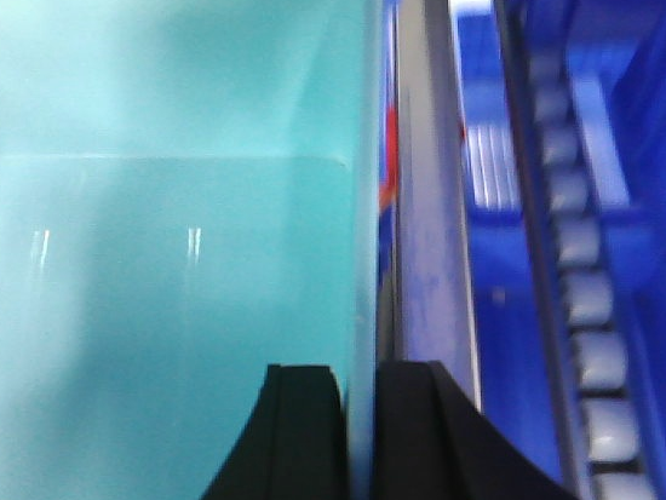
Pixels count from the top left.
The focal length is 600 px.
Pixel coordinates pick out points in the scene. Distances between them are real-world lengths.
direct distance point (x=109, y=203)–point (x=86, y=109)	39 mm.
distance camera to point (x=506, y=472)	79 mm.
deeper object, point (x=194, y=190) vs point (x=303, y=438)	Point (x=194, y=190).
estimated depth of point (x=109, y=203)	234 mm.
nearer to lens (point (x=52, y=452) / point (x=550, y=490))	Point (x=550, y=490).
